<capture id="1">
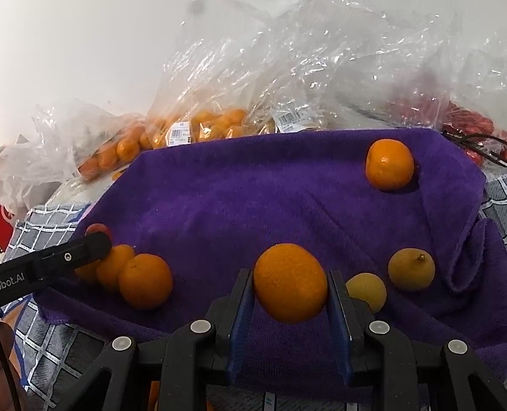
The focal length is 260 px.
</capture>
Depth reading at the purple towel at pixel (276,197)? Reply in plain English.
Approximately 23cm.
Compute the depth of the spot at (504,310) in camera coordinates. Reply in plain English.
The camera is 7cm from the spot at (504,310).
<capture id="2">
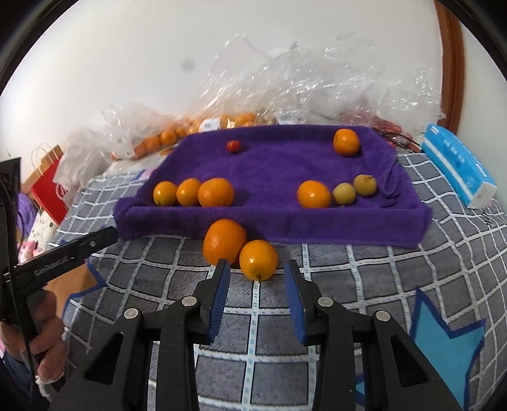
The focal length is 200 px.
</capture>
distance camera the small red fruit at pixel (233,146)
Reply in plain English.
Depth: 30cm.
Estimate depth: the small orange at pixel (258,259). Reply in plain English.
Looks like 14cm.
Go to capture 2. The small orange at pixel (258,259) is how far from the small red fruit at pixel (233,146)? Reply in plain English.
Somewhere around 22cm.
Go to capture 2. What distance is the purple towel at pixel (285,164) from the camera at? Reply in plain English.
I'd estimate 27cm.
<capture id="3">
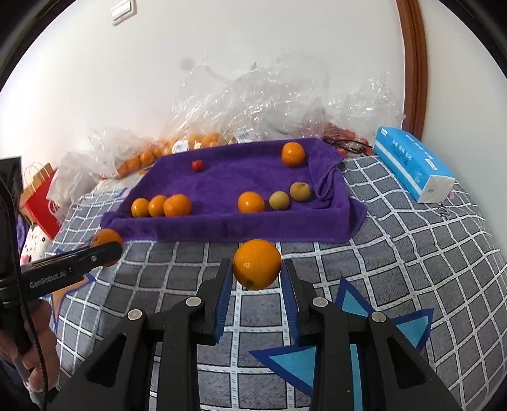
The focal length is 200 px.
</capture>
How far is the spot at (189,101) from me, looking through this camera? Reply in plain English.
Maybe 40cm.
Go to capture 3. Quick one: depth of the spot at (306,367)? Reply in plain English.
The depth is 11cm.
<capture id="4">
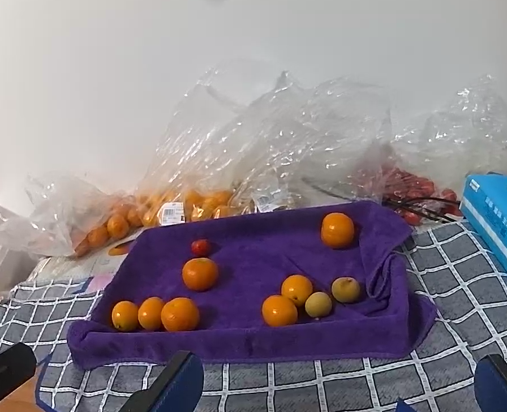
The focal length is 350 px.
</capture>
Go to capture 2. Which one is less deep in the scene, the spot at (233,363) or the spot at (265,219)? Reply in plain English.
The spot at (233,363).
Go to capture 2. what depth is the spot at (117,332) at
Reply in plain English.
Approximately 5cm.
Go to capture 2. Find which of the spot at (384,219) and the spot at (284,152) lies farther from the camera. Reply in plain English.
The spot at (284,152), I'd say.
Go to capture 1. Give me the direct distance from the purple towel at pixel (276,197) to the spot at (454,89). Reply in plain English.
That's roughly 27cm.
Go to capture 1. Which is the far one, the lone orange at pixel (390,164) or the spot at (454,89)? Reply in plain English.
That's the spot at (454,89).
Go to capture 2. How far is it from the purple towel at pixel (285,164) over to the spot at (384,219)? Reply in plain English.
They're about 16cm apart.
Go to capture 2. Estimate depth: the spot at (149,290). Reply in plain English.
Somewhere near 16cm.
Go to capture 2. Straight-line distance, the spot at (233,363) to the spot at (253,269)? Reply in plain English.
About 7cm, straight-line.
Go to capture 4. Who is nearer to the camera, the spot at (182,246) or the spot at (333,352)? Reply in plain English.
The spot at (333,352) is closer to the camera.
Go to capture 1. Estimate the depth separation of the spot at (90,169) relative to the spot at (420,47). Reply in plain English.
My estimate is 21cm.
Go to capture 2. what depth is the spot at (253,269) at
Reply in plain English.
About 14cm.
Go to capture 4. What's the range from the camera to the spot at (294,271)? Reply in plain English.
I'd estimate 38cm.
